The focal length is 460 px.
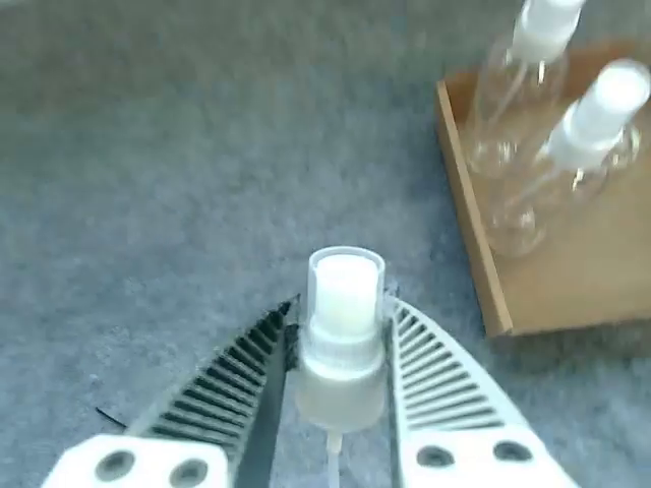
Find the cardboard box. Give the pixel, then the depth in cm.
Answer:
[470, 214], 25.8 cm

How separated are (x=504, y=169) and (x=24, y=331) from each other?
0.342 m

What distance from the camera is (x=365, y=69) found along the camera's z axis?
1.080ft

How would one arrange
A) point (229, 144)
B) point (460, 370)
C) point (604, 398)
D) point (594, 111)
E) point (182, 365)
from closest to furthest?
point (460, 370), point (594, 111), point (604, 398), point (182, 365), point (229, 144)

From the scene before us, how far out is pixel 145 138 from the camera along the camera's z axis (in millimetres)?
345

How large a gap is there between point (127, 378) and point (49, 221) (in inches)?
5.31

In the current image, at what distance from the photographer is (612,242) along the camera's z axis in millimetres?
273

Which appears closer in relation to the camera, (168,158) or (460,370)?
(460,370)

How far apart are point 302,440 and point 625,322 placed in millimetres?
198

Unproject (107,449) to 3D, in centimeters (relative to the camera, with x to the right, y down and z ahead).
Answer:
(-3.5, 3.4, 7.5)

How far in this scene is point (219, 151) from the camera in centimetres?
33.2

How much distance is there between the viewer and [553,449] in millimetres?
252

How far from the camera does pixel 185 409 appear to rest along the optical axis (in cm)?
9.0

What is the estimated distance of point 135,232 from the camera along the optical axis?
1.073 ft

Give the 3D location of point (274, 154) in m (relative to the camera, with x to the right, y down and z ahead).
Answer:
(-0.036, -0.063, 0.324)

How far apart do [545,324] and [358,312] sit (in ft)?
0.521

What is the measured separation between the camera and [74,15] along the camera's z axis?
38.4cm
